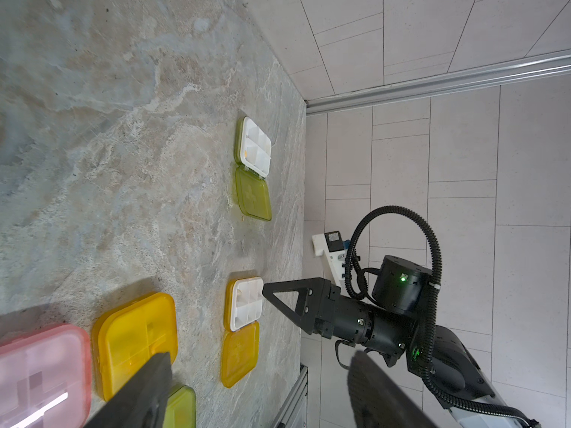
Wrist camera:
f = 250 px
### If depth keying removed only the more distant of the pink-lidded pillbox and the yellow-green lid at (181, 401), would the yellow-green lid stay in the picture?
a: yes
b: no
b

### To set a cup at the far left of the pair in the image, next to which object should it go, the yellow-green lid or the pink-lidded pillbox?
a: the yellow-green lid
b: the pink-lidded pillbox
b

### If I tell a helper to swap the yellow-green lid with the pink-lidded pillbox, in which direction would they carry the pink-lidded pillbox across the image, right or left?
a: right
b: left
a

